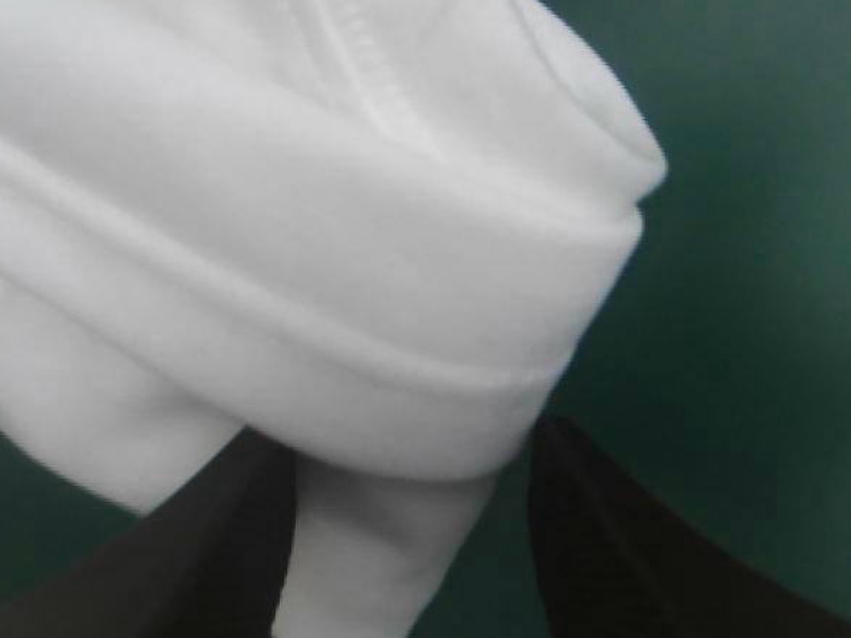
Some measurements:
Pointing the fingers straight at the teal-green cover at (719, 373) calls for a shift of 0.052 m to the right and 0.015 m up.
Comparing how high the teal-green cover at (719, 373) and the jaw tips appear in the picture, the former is higher.
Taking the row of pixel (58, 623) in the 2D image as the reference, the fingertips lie above it.
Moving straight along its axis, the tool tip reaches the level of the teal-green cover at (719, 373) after 0.007 m.
